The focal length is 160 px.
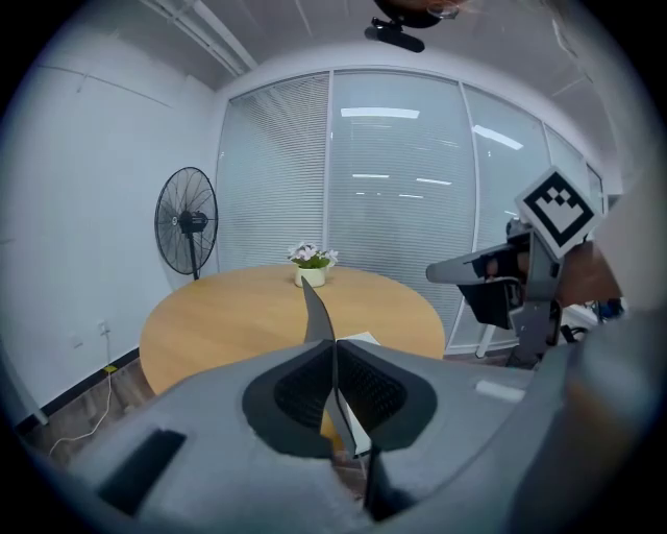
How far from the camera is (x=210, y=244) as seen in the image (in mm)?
1039

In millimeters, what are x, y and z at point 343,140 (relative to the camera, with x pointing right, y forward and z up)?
(64, 953, 880)

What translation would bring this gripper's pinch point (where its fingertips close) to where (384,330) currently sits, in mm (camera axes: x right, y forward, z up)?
(114, 249, -110)

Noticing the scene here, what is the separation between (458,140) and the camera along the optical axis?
2.607 ft

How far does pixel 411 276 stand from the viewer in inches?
41.73

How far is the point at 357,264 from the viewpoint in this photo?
111.3cm

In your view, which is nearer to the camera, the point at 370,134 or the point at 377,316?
the point at 377,316

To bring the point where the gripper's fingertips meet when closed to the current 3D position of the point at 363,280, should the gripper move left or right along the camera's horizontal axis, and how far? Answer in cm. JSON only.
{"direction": "right", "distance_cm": 13.3}

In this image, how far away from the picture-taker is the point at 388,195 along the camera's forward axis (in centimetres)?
98.6

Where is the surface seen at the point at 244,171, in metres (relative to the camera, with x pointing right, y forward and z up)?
(-0.762, 1.114, 0.780)

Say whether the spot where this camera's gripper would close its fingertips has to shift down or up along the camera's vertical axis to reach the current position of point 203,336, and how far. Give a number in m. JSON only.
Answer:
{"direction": "down", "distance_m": 0.108}

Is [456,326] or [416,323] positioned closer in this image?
[416,323]

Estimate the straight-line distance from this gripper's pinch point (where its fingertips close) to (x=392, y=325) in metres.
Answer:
0.323

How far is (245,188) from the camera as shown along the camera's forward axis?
1142 mm

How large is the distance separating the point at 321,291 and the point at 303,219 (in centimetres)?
69.7

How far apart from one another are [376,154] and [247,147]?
42.34 inches

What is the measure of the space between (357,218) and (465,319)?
120.8cm

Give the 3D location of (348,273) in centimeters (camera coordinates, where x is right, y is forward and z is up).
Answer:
(7.9, 86.5, -5.7)

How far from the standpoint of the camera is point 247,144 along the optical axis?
106.2 cm

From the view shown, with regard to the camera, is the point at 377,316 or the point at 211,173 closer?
the point at 377,316

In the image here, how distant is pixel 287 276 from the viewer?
0.746 meters

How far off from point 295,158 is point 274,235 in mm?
613

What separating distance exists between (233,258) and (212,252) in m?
0.269

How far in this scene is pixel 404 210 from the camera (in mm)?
984

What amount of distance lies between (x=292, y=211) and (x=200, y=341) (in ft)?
3.365

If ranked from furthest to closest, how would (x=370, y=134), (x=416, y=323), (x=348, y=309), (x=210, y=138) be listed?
(x=210, y=138)
(x=370, y=134)
(x=348, y=309)
(x=416, y=323)

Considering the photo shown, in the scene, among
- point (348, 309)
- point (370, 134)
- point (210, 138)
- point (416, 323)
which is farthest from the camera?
point (210, 138)
